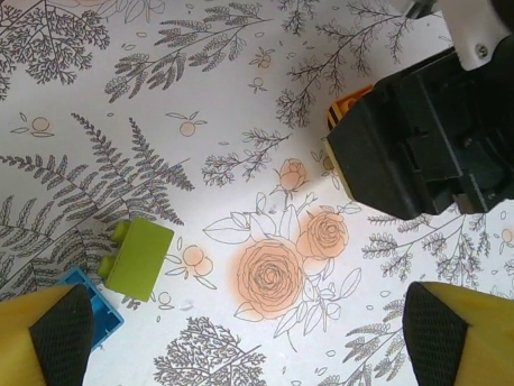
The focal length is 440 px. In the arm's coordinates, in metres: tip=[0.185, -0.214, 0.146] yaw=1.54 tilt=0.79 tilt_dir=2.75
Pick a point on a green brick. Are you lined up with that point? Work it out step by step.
Green brick: at (131, 275)
Where the gripper would land if lowered vertically: (155, 283)
Gap right in the image ≈ -0.015 m
Gap up in the image ≈ 0.005 m
Image right, in the arm's axes = (cos(yaw), sin(yaw)) = (cos(1.54), sin(1.54)) = (0.031, 1.000)
Image up, in the arm's axes = (-sin(yaw), cos(yaw)) = (-1.000, 0.031)
Move = gap right × image right + gap up × image up = -0.015 × (0.031, 1.000) + 0.005 × (-1.000, 0.031) = (-0.005, -0.015) m
Target = tip + move = (0.185, -0.214) + (-0.005, -0.015) = (0.180, -0.229) m
Length of the move = √((-0.005)² + (-0.015)²) = 0.016 m
Lined up (within 0.02 m)? 0.016 < 0.02, so yes
